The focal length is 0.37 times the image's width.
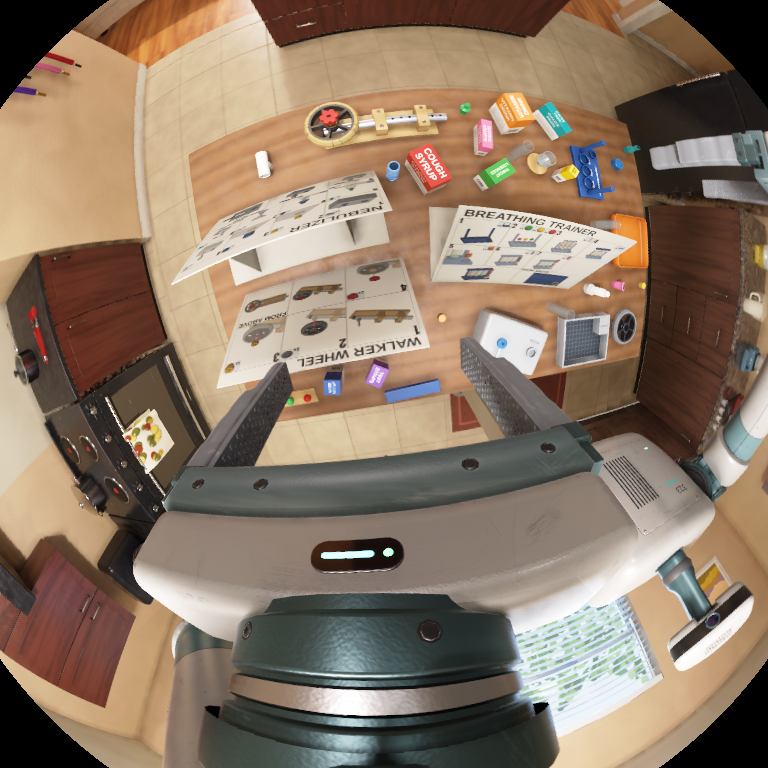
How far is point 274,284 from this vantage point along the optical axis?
2.202 feet

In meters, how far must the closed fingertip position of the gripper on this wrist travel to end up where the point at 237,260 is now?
0.514

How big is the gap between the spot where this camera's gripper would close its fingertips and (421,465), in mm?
140

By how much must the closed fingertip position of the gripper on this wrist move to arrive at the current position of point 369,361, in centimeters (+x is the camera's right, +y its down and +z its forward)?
(-3.2, -4.7, 56.5)

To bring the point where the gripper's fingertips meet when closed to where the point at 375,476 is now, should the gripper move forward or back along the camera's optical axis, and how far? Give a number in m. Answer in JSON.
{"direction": "back", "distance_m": 0.136}

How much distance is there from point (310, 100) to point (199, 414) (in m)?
2.150

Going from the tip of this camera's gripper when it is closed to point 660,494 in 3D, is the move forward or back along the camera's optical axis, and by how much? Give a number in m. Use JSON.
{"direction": "forward", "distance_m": 0.093}

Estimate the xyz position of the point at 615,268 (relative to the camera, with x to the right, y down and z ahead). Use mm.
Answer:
(742, -370, 647)

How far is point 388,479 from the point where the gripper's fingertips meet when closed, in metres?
0.143

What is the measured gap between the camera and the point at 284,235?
392 mm

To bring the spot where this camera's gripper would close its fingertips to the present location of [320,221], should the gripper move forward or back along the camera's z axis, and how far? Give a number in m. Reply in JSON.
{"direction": "forward", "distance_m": 0.189}

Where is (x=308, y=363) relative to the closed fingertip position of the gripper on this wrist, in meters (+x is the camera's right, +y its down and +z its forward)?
(-0.128, -0.022, 0.290)

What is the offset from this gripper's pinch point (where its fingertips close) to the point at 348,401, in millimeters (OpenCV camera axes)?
(-96, 66, 617)

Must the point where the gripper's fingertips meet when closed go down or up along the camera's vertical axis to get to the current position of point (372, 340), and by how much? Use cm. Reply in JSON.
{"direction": "up", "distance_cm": 6.3}

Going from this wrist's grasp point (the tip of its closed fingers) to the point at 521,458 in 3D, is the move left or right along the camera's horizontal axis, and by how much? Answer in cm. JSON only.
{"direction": "right", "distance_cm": 4.5}

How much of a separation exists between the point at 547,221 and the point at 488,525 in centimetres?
53.4

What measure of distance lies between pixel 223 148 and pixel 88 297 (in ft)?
3.690

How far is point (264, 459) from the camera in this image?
2.009 metres

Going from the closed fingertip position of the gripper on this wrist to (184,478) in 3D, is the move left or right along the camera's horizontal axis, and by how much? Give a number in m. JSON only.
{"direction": "left", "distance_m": 0.059}

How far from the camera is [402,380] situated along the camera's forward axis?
0.800 m
